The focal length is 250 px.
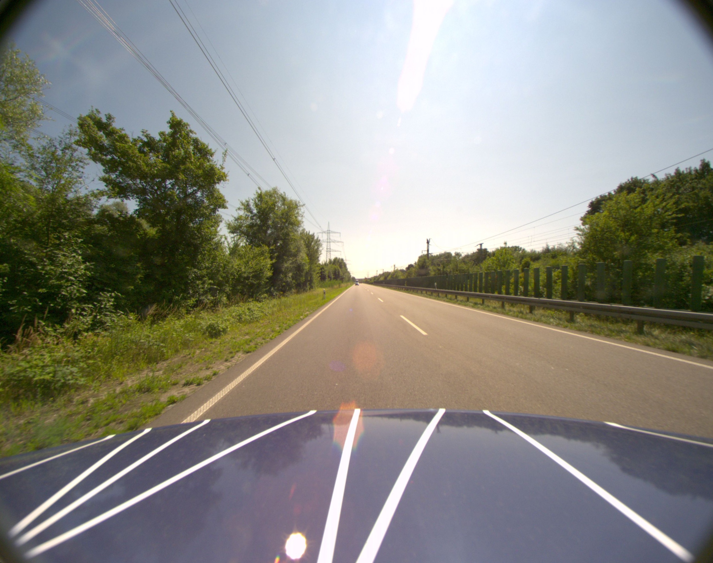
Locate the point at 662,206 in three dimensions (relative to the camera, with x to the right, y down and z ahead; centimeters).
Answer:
(1103, -281, 907)

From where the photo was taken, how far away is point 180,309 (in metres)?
10.5

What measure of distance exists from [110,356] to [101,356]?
0.91 ft

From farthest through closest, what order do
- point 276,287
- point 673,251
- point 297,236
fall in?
1. point 297,236
2. point 276,287
3. point 673,251

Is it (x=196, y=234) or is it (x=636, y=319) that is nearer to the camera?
(x=636, y=319)

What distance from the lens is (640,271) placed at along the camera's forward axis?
8.98m

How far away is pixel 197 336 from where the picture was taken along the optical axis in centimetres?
697

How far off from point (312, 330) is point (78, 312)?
20.1 ft

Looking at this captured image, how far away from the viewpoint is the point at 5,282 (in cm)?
589

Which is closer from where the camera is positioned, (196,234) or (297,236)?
(196,234)

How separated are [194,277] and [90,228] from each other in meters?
3.85

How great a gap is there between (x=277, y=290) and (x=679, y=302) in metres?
23.8

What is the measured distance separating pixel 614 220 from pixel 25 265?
18.6 meters

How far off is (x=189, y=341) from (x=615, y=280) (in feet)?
48.5

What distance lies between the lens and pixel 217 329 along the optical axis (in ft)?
24.8

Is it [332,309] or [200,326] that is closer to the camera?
[200,326]

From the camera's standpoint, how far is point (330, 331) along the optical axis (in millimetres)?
8466

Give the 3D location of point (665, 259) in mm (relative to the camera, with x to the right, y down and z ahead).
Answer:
(10726, -866, 8741)

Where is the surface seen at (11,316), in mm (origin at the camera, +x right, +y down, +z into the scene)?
(-8226, 756, 5945)

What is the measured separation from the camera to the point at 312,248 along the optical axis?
34374 millimetres

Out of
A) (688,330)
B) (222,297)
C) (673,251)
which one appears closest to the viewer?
(688,330)

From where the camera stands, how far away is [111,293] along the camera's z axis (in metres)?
7.60

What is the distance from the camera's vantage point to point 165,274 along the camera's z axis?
1036cm
